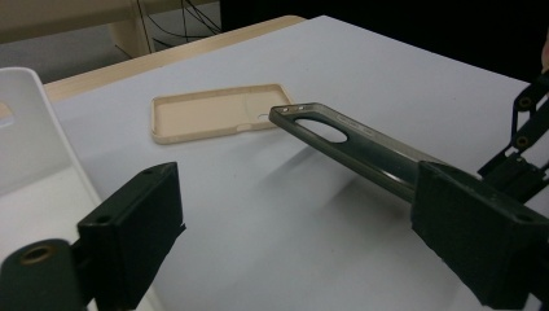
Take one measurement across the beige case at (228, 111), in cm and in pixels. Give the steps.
True size ≈ 16.9 cm
Edge pixels: (151, 121), (291, 103)
Size in pixels = √((291 − 151)² + (121 − 103)²) = 141 px
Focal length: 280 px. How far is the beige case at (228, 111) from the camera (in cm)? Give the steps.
Depth = focal length × true size ÷ size in pixels = 280 × 16.9 ÷ 141 = 33.6 cm
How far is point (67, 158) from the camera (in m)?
0.265
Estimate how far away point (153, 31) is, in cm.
207.9
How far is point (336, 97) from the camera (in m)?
0.383
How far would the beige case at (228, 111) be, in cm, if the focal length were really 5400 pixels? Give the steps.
Depth = focal length × true size ÷ size in pixels = 5400 × 16.9 ÷ 141 = 647.2 cm
